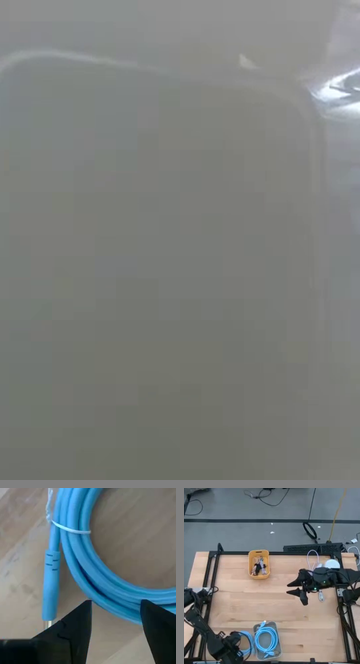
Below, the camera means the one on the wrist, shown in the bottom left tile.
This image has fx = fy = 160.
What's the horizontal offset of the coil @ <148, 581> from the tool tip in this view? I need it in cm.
right by 2.5
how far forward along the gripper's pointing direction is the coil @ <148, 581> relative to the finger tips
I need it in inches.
0.5
